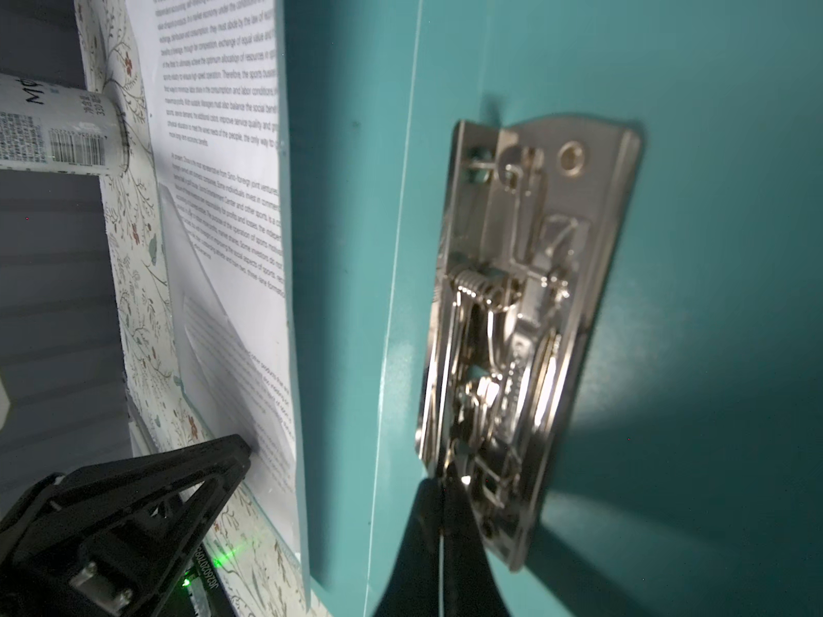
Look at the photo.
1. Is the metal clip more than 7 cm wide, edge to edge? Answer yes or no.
No
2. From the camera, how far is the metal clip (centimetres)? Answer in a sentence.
The metal clip sits about 6.5 cm away.
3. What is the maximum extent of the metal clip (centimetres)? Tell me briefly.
around 8.1 cm
